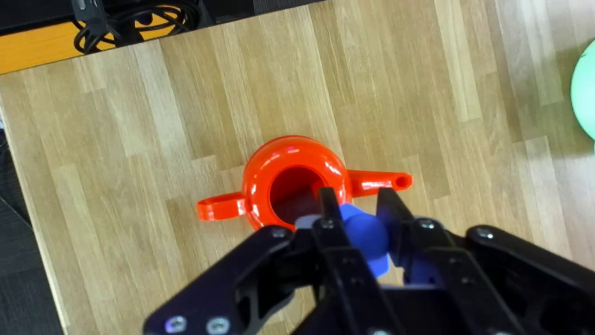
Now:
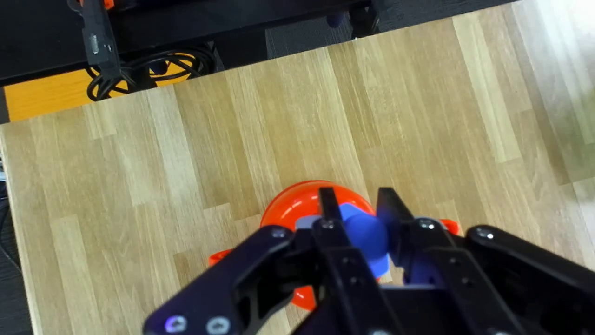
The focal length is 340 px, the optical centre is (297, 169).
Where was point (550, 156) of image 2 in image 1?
[507, 116]
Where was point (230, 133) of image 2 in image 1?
[215, 89]
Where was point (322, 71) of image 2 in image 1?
[303, 30]
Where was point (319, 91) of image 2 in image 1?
[299, 50]
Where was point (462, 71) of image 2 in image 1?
[435, 33]
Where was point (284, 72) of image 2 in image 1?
[266, 30]
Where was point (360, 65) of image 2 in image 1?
[339, 25]
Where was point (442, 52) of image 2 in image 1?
[417, 13]
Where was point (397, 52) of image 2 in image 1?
[375, 13]
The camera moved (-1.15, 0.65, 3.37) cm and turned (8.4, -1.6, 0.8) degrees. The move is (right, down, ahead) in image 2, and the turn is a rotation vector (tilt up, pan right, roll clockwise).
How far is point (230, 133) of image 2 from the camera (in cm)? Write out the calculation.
Same point in image 1: (215, 89)
Lens distortion: small
Without the rotation = (215, 89) rotated by (-8.4, 1.6, -0.8) degrees = (226, 142)
Parallax in y = 142 - 133 = 9 px, too small to triangulate
Depth by eye ≈ 34.8 cm
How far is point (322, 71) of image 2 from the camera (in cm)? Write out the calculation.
Same point in image 1: (303, 30)
Lens distortion: small
Without the rotation = (303, 30) rotated by (-8.4, 1.6, -0.8) degrees = (311, 85)
Parallax in y = 85 - 71 = 14 px
Pixels from centre = 85 - 169 = -84 px
Depth = (focal length * move down - pixels from centre * move ahead) / parallax = (340 * 0.65 - (-84) * 3.37) / 14 = (221 - (-283.08)) / 14 = 504.08 / 14 = 36.0 cm
